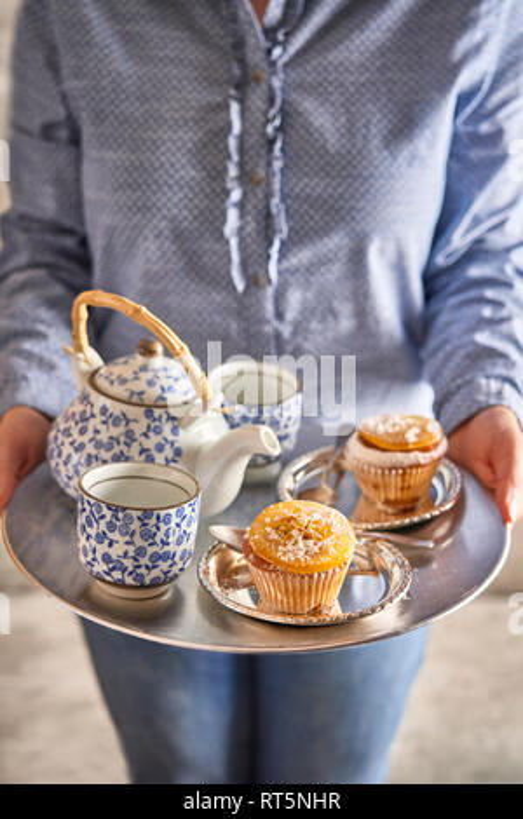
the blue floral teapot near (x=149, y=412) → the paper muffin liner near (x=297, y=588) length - 16.1 cm
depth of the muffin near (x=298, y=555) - 94.5 cm
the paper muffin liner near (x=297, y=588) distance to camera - 93.1 cm
